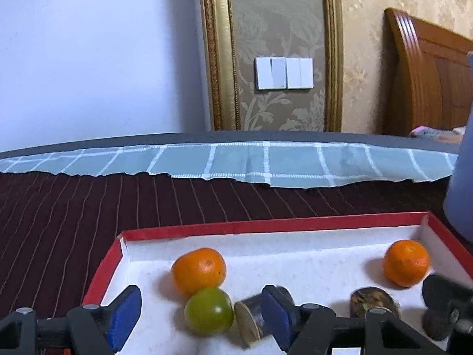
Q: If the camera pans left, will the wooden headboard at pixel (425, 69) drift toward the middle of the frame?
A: no
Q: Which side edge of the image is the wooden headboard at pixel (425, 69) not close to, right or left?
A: left
